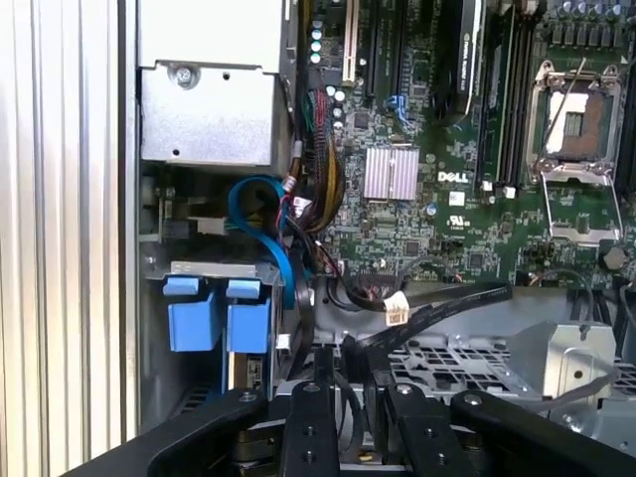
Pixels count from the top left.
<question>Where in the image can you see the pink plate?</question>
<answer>Can't see any pink plate</answer>
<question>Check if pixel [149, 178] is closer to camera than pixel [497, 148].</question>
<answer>Yes</answer>
